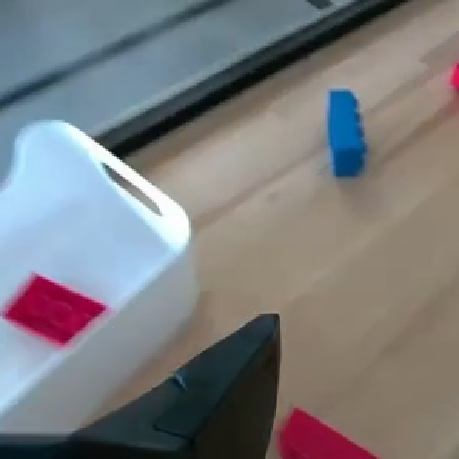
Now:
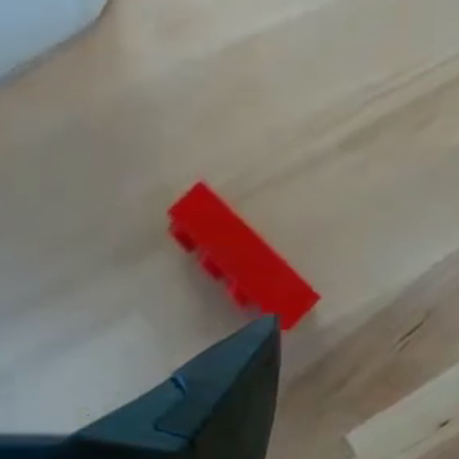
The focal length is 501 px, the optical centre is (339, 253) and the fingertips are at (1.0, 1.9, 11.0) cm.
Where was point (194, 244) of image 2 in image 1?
[298, 454]
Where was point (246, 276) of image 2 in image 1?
out of view
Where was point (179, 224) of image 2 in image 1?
[285, 442]
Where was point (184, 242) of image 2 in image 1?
[290, 458]
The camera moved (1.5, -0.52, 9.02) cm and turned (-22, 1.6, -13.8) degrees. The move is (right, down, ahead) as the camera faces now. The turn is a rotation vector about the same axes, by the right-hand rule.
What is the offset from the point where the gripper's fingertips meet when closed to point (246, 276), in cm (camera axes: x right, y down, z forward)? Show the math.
In image 1: out of view, so can't triangulate
Depth by eye ≈ 19.5 cm
Right of the camera = (x − centre x) × depth ÷ focal length = (246 − 339) × 19.5 ÷ 501 = -3.6 cm
Down from the camera = (y − centre y) × depth ÷ focal length = (276 − 253) × 19.5 ÷ 501 = 0.9 cm
From the fingertips = (right, down, depth) − fingertips = (-3.6, 0.9, 19.5) − (1.0, 1.9, 11.0) = (-4.6, -1.0, 8.5) cm
Between the fingers? no
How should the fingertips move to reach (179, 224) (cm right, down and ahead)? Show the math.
In image 1: (285, 442)
Lens distortion: small
With the camera's turn undone = (285, 442) rotated by (22, -1.6, 13.8) degrees = (256, 225)
Disparity in x = 256 − 179 = 77 px
Pixels from centre = 256 − 339 = -83 px
Depth = (focal length × move right − pixels from centre × move ahead) ÷ disparity = (501 × 1.5 − (-83) × 9.02) ÷ 77 = (751.5 − (-748.66)) ÷ 77 = 1500.16 ÷ 77 = 19.5 cm
Right of the camera = (x − centre x) × depth ÷ focal length = (179 − 339) × 19.5 ÷ 501 = -6.2 cm
Down from the camera = (y − centre y) × depth ÷ focal length = (224 − 253) × 19.5 ÷ 501 = -1.1 cm
From the fingertips = (right, down, depth) − fingertips = (-6.2, -1.1, 19.5) − (1.0, 1.9, 11.0) = (-7.2, -3.0, 8.5) cm
Between the fingers? no
